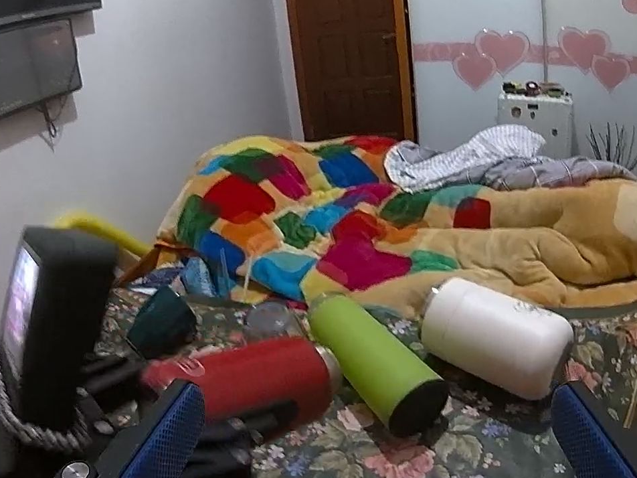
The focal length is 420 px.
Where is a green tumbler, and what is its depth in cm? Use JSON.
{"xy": [395, 383], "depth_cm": 33.4}
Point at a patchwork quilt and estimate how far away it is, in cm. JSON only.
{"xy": [299, 221], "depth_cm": 95.8}
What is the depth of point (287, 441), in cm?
36.2
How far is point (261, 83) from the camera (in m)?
2.529
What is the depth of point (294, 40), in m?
2.648
